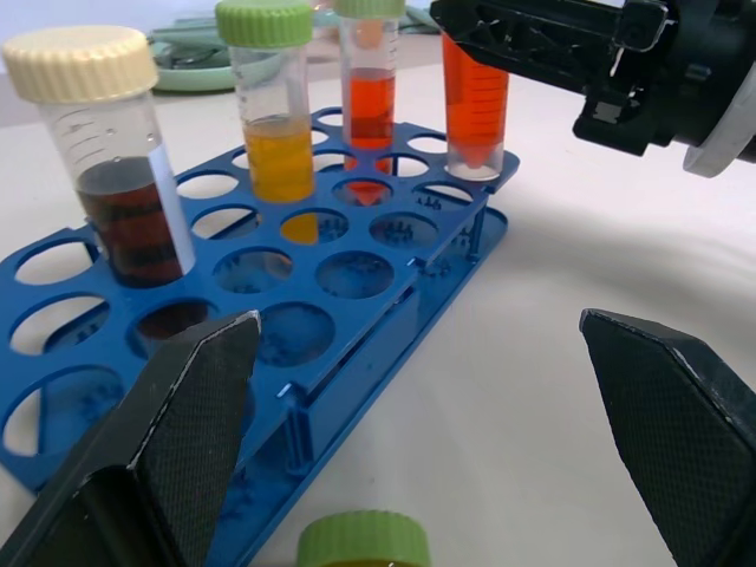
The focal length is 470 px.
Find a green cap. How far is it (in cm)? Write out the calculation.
Pixel: (350, 536)
Endpoints: (300, 538), (425, 538)
Apparent span = 425 − 300 = 125 px
Actual span ≈ 3.3 cm
Depth = focal length × actual span / apparent span = 470 × 3.3 / 125 = 12.4 cm
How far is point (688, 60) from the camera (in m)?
0.144
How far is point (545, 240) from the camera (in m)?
0.264
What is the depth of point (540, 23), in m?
0.146
